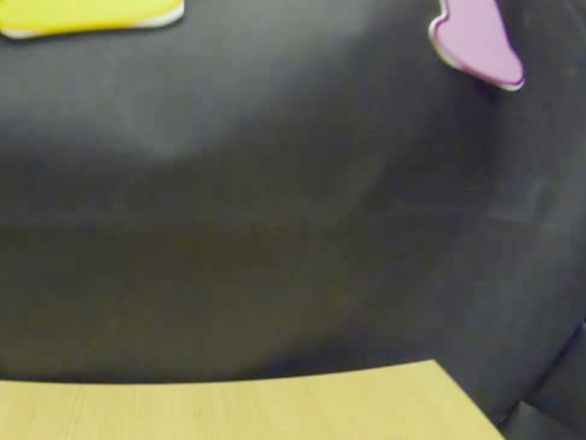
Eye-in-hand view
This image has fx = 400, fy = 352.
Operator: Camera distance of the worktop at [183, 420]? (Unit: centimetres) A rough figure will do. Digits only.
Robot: 28
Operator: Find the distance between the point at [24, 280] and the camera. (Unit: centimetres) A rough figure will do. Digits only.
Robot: 26
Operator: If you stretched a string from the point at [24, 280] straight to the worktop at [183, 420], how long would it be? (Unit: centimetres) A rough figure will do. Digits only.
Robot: 19
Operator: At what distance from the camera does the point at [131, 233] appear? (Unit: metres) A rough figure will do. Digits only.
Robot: 0.28
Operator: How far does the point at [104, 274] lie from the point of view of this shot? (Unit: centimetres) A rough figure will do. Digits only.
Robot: 28
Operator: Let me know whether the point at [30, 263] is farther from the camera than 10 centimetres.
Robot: Yes
